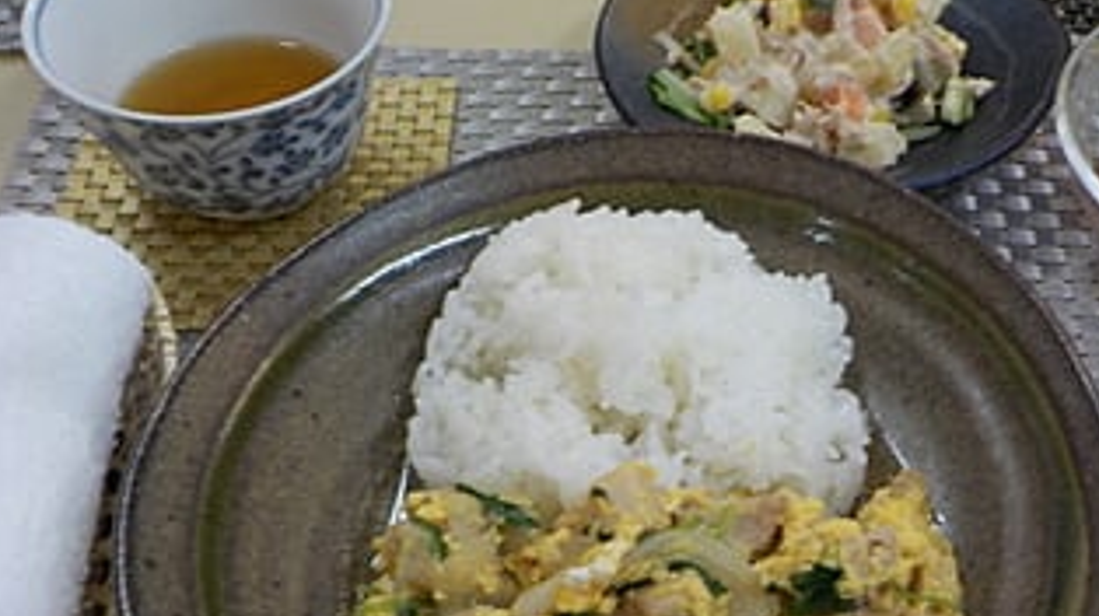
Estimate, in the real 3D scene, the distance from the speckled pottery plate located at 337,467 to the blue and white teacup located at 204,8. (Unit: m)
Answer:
The distance is about 0.156 m.
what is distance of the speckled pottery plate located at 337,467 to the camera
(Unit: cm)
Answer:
That's 50.6 cm.
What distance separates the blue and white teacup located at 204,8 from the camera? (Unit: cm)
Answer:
59.5 cm.
